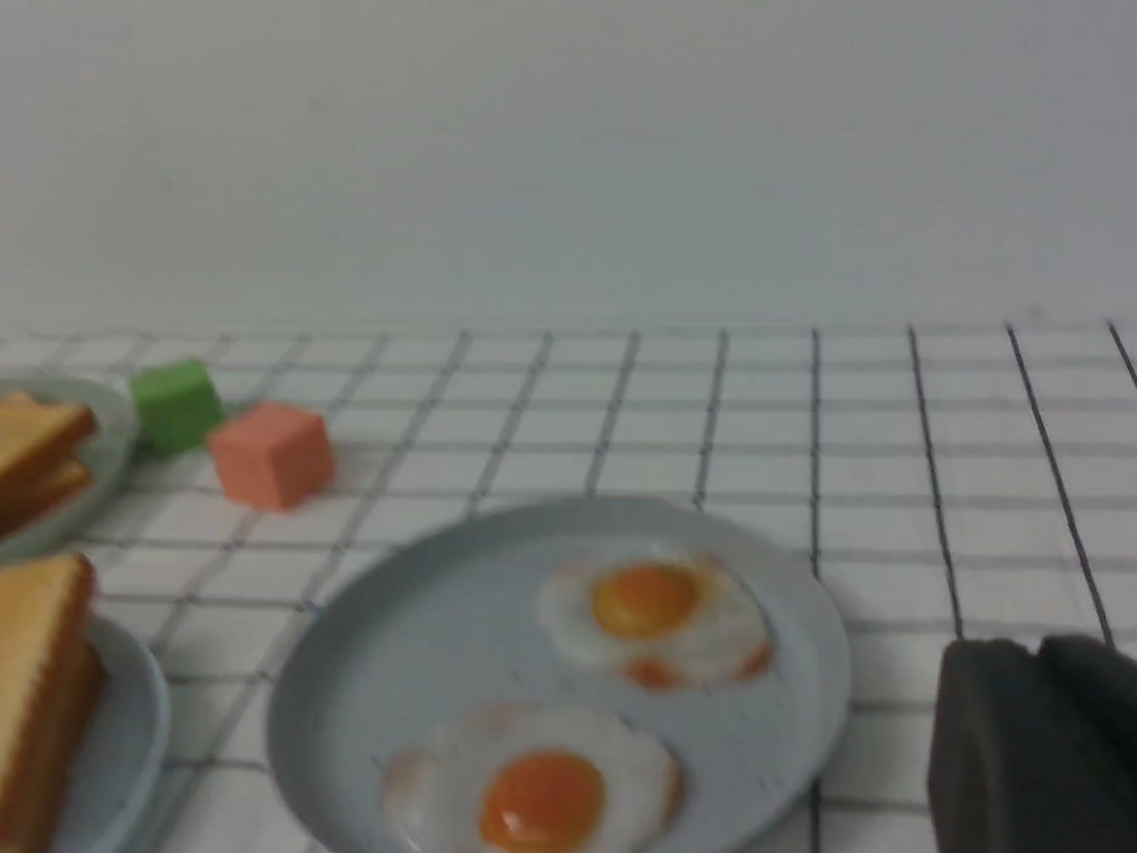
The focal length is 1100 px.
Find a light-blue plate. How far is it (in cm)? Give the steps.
Pixel: (425, 646)
Opposite edges: (276, 685), (850, 685)
Span in the image = 850 - 276 = 574 px
Physical span ≈ 18.4 cm
Depth = focal length × physical span / span in the image = 1100 × 18.4 / 574 = 35.3 cm
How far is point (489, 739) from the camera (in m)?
0.342
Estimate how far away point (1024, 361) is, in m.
0.526
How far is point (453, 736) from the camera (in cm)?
34.5
